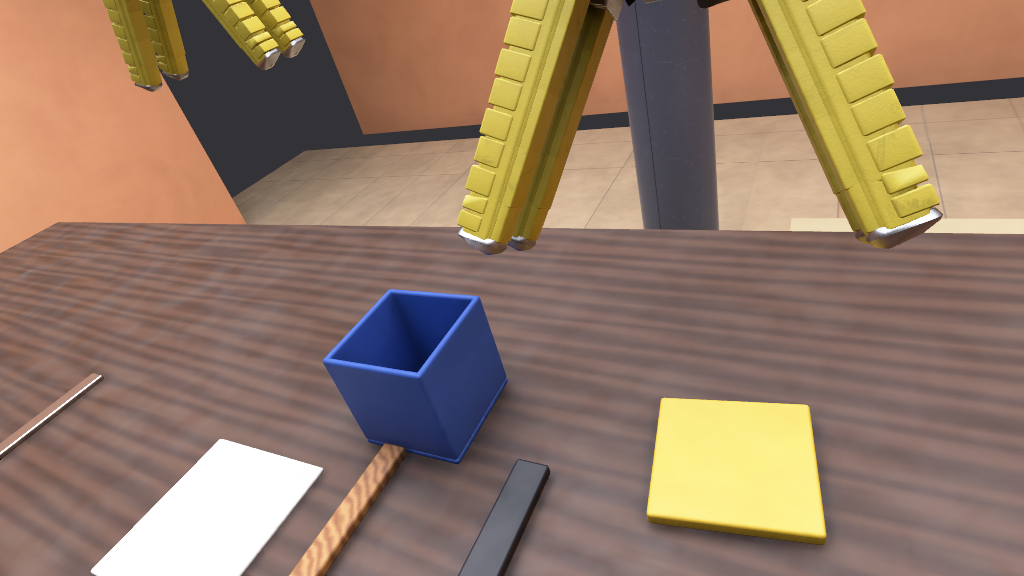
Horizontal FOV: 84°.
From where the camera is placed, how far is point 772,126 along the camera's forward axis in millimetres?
2691

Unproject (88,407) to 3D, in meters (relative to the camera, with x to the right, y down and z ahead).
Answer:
(-0.354, 0.100, 0.480)

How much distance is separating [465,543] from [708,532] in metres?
0.119

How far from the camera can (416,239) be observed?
0.586 m

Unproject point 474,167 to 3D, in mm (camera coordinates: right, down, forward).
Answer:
(-15, -47, 223)

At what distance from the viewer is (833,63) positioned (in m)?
0.169

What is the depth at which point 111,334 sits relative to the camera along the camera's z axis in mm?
579

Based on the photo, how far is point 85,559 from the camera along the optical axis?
0.344m

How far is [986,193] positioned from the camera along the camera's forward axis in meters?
1.888

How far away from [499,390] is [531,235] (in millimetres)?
149

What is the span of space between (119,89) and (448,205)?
158.2cm

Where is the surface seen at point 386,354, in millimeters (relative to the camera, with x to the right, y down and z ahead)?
(-81, 43, 370)

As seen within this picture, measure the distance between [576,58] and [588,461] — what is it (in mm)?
205

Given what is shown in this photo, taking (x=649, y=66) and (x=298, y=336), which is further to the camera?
(x=649, y=66)

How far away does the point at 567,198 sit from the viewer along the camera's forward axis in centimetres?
260.0

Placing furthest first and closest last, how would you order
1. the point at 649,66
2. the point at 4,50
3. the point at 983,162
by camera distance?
1. the point at 4,50
2. the point at 983,162
3. the point at 649,66

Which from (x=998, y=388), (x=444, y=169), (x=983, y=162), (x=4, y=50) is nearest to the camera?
(x=998, y=388)

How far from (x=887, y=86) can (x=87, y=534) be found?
473 millimetres

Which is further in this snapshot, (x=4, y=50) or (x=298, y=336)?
(x=4, y=50)

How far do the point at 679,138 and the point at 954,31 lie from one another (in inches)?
92.84

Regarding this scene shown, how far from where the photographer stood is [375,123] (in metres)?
4.158

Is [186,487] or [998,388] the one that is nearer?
[998,388]

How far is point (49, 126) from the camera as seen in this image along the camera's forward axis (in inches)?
94.67
